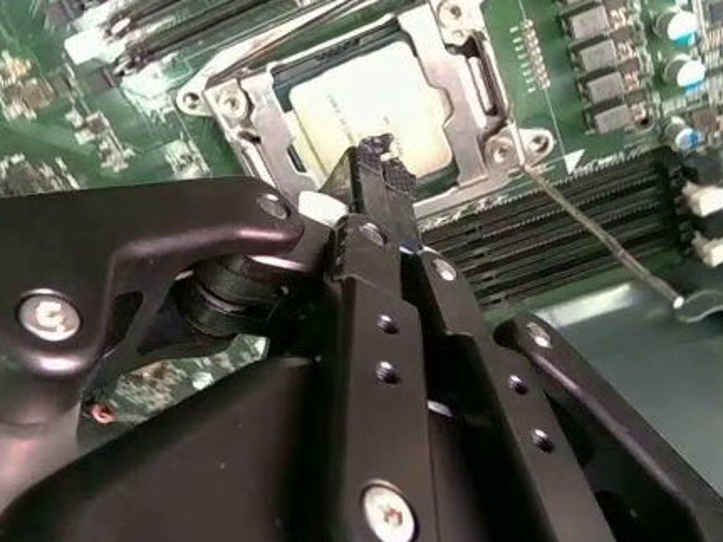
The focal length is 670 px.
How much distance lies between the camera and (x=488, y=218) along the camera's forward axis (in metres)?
0.223

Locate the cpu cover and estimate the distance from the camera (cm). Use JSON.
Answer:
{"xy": [457, 59], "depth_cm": 18.8}

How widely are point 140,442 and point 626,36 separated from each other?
0.180 metres

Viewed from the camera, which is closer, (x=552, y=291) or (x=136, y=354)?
(x=136, y=354)

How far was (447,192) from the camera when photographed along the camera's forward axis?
0.213m

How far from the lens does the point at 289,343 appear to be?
11.7cm

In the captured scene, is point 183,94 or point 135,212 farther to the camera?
point 183,94

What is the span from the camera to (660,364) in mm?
216

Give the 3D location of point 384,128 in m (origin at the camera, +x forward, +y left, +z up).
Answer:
(0.198, -0.007, 0.043)

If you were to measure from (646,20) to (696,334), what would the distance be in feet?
0.326

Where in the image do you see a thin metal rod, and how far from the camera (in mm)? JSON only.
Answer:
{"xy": [591, 227], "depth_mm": 227}

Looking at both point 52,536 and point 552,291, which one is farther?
point 552,291

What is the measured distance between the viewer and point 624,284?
0.794 feet

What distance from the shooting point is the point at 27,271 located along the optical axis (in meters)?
0.074

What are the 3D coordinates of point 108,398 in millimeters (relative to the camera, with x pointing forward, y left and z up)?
(263, 101, -51)

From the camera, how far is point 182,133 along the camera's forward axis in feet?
0.674

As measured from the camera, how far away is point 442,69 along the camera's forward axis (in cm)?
18.9

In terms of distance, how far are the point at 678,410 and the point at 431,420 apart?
13.3cm

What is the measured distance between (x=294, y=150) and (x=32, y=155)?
0.087 metres
